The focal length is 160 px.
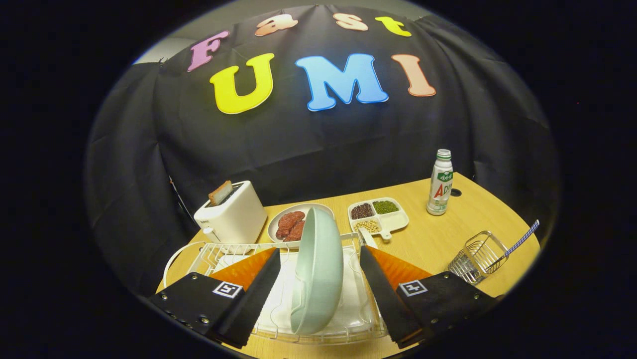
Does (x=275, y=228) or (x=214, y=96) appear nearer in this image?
(x=275, y=228)

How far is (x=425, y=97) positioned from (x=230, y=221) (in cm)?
94.9

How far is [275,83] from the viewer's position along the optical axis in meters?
0.517

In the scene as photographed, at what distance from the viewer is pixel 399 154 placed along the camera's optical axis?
26.33 inches

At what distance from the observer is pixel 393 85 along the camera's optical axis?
54.2 centimetres

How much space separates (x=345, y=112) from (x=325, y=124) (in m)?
0.100

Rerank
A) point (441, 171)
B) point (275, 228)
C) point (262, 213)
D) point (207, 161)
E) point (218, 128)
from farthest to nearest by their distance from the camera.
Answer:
point (207, 161), point (218, 128), point (262, 213), point (275, 228), point (441, 171)

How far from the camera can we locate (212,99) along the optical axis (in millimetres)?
516

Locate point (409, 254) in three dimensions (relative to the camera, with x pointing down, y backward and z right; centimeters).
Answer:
(17.5, -29.6, 19.4)

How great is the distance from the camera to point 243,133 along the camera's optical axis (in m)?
0.594

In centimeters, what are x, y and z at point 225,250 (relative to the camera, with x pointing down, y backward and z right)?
(19.7, -35.0, -26.0)

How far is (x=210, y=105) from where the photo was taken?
0.526m

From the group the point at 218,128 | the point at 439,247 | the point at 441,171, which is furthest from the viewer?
the point at 218,128

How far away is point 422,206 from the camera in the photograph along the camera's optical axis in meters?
0.439

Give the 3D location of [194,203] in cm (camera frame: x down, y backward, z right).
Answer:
(11.6, -71.4, -73.2)

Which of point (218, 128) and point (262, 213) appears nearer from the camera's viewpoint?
point (262, 213)

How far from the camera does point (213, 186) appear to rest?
0.675m

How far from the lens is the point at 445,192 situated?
0.339m

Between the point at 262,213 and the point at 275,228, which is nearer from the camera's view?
the point at 275,228

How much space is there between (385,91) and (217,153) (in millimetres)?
809

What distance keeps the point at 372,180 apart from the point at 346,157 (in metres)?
0.173

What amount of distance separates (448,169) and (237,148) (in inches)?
29.75

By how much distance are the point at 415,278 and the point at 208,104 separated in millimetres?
895
